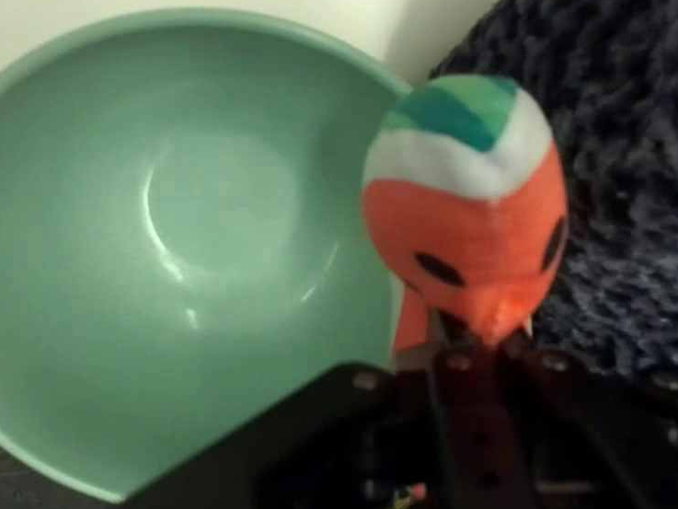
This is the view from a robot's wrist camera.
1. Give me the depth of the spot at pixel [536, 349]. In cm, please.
It's roughly 13.3 centimetres from the lens.
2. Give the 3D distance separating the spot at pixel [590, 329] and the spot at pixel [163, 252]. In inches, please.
Estimated: 6.3 inches.
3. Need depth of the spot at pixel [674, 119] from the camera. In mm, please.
It's about 133 millimetres away.
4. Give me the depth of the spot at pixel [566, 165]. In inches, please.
Looks like 6.5 inches.
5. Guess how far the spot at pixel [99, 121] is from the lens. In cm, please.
That's 21.7 centimetres.
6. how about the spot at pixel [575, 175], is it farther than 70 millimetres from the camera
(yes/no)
yes
